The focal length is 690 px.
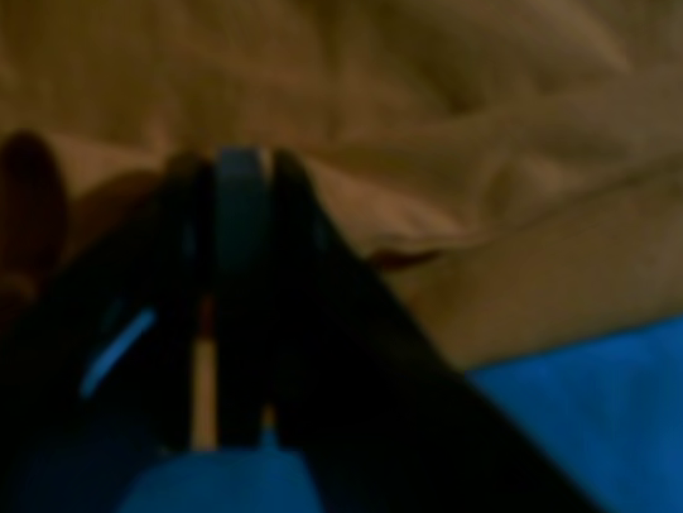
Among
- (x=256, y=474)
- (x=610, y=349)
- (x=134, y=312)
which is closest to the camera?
(x=134, y=312)

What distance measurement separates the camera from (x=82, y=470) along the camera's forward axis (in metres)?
0.07

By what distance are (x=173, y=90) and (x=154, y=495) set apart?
8.8 cm

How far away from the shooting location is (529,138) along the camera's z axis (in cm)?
19.1

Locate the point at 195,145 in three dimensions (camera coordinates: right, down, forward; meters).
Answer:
(-0.033, -0.025, 0.150)

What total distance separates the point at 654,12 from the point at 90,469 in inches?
8.33

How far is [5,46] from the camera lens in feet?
0.43

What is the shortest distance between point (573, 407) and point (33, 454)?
0.551 ft

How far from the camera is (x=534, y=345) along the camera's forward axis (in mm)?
192

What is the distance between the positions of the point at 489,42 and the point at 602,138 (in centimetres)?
4.3

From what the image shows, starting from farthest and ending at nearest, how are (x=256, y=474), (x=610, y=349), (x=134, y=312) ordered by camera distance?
1. (x=610, y=349)
2. (x=256, y=474)
3. (x=134, y=312)

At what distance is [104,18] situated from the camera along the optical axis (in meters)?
0.14

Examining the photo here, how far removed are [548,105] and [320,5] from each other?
0.233 ft

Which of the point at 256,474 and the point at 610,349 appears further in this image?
the point at 610,349

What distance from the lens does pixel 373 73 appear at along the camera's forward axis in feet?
0.56

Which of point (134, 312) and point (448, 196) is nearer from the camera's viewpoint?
point (134, 312)

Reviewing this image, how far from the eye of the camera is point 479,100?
0.614 feet

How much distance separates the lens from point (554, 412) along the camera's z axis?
0.641ft

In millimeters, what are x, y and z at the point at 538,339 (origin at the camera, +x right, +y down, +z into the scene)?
(51, 22, 192)

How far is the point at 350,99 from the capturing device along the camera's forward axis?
16.9 cm

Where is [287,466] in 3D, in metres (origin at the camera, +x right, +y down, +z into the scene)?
(-0.013, 0.048, 0.157)

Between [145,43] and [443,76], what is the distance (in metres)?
0.08
